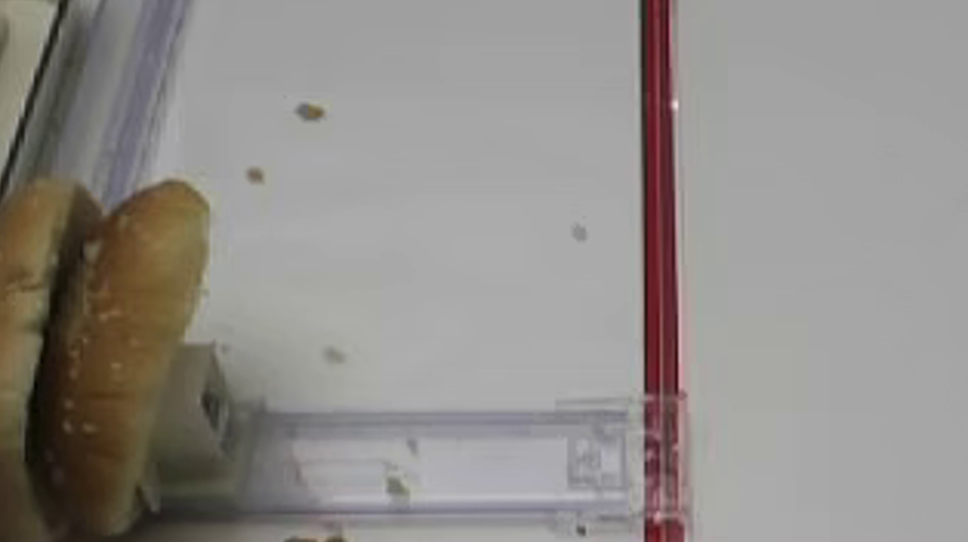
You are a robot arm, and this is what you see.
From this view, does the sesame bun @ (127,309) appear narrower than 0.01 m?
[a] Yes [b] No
b
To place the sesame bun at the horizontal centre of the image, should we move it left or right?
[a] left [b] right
b
